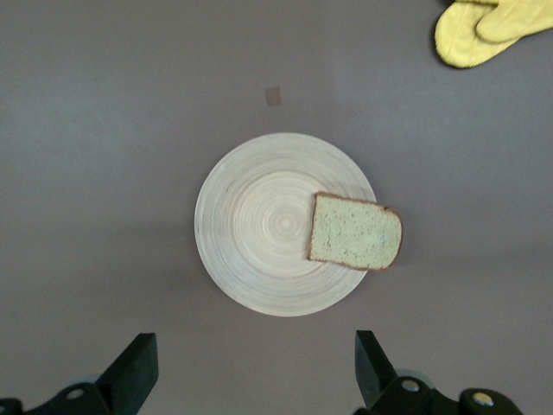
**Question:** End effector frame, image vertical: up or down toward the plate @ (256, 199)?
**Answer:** Up from the camera's view.

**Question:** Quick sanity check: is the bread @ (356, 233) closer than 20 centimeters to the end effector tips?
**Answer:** no

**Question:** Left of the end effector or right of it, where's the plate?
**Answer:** Left for the plate.

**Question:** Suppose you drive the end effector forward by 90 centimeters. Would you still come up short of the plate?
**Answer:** no

